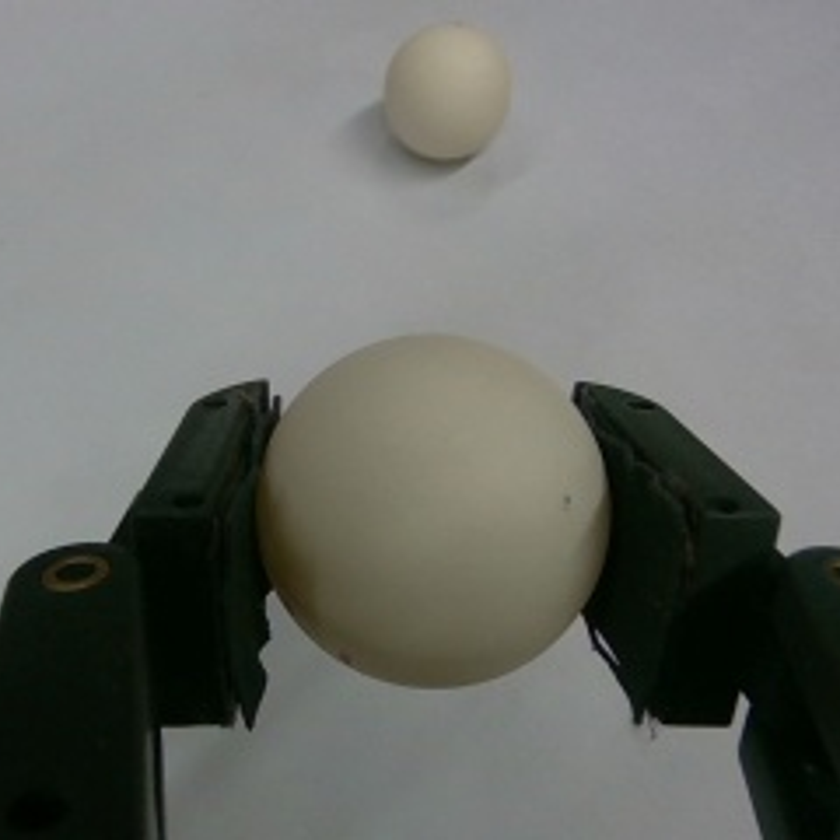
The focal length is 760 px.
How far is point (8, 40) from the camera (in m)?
0.28
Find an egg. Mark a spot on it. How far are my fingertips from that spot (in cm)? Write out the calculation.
Where the fingertips would meet: at (414, 471), depth ≈ 11.4 cm
Egg: at (435, 481), depth ≈ 7.6 cm
Ahead = object depth - fingertip depth = 7.6 - 11.4 = -3.8 cm
Right of the fingertips ≈ -0.1 cm
Down from the fingertips ≈ -0.1 cm
Total distance = √(ahead² + right² + down²) = √((-3.8)² + (-0.1)² + (-0.1)²) = 3.8 cm
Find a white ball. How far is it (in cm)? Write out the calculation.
Pixel: (446, 103)
Edge pixels: (386, 92), (509, 92)
Span in the image = 509 - 386 = 123 px
Physical span ≈ 3.8 cm
Depth = focal length · physical span / span in the image = 760 · 3.8 / 123 = 23.5 cm
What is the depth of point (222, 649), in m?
0.08
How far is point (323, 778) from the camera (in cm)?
16.9
